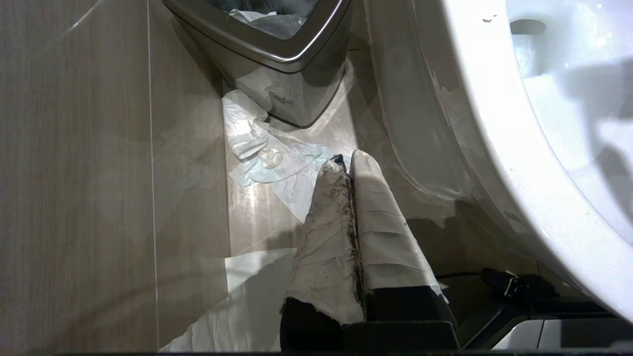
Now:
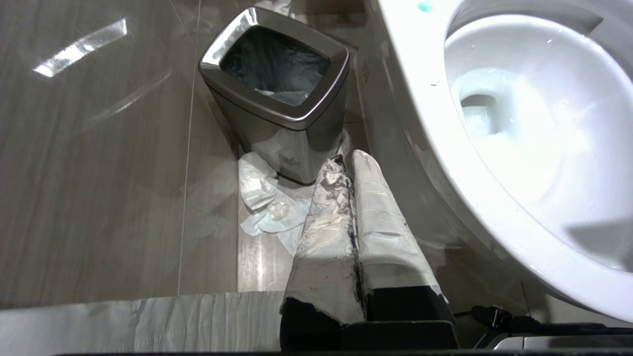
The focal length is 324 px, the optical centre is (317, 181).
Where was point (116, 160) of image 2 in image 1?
[32, 141]
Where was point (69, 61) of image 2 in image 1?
out of view
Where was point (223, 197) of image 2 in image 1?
[207, 142]
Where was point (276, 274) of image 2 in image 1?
[271, 227]
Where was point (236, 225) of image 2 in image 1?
[224, 174]
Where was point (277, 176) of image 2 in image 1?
[268, 117]
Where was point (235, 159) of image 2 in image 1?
[218, 97]
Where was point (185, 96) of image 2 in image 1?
[139, 25]
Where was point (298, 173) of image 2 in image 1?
[293, 114]
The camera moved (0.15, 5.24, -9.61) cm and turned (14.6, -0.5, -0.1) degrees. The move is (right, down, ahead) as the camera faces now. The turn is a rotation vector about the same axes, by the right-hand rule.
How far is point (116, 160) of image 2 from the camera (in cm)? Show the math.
Same point in image 1: (32, 141)
Lens distortion: small
Without the rotation = (32, 141) rotated by (-14.6, 0.5, 0.1) degrees = (37, 224)
Disparity in x = 37 - 116 = -79 px
Pixels from centre = 37 - 317 = -280 px
Depth = (focal length * move right - pixels from centre * move ahead) / disparity = (324 * 0.15 - (-280) * (-9.61)) / (-79) = (48.6 - 2690.8) / (-79) = -2642.2 / (-79) = 33.4 cm
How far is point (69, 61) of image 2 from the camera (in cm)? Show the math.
Same point in image 1: out of view, so can't triangulate
Depth ~ 28.0 cm
